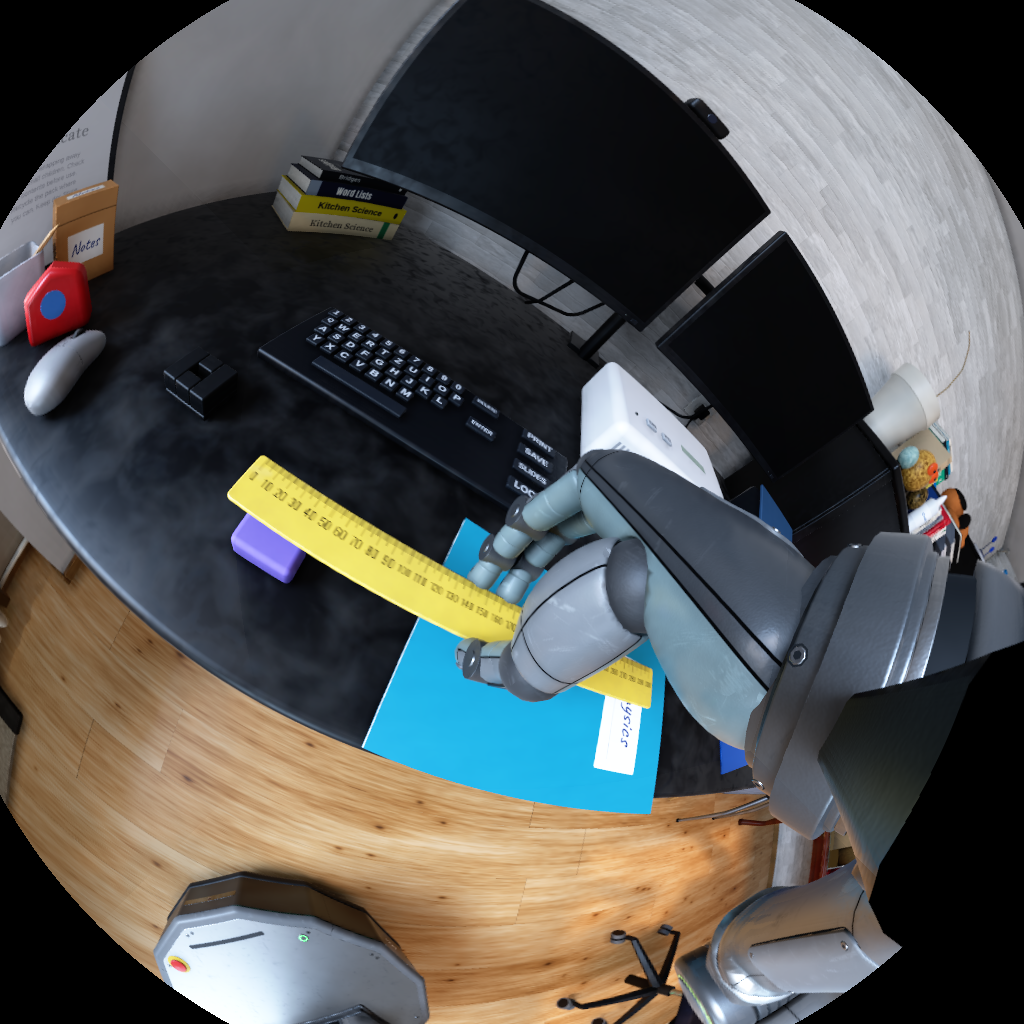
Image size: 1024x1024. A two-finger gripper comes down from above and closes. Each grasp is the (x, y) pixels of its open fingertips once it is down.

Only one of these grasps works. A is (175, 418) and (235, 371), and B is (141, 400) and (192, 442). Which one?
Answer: A

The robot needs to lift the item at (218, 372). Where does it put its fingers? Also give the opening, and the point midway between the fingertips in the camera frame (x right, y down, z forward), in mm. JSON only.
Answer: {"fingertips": [[180, 426], [238, 370]], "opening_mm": 84, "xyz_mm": [-258, -100, 212]}

